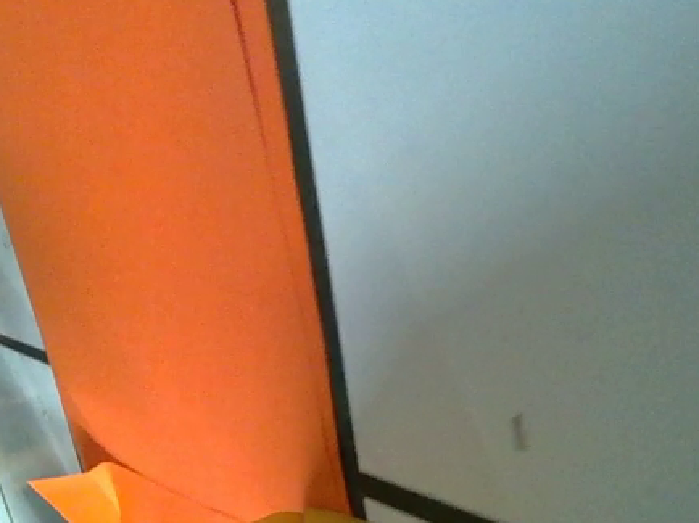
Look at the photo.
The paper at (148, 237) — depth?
0.101 metres.
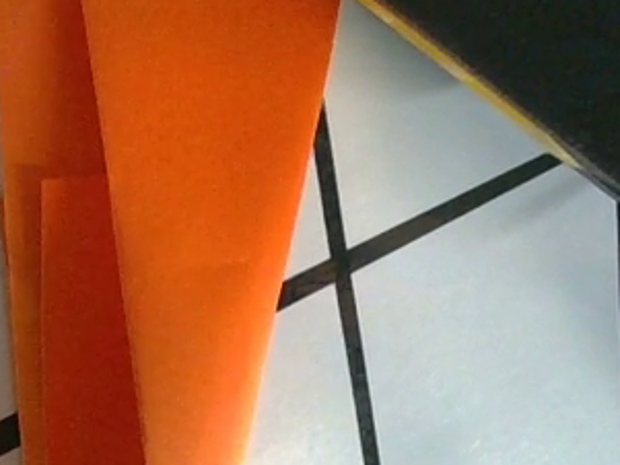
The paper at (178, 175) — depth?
0.098 metres.
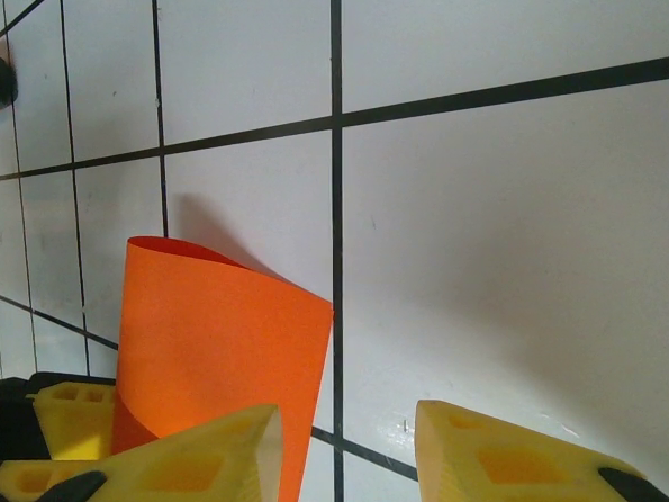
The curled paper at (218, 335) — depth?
0.157 metres.
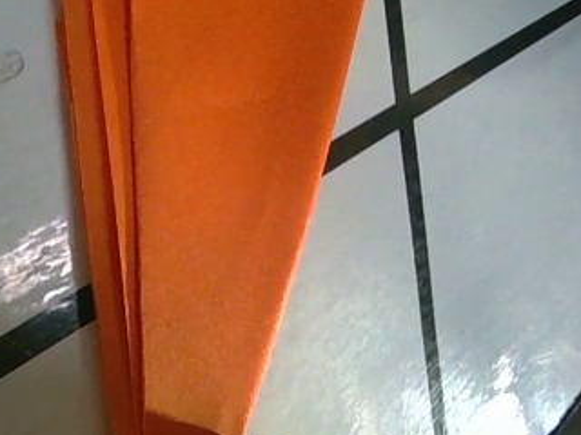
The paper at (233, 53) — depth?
0.079 metres.
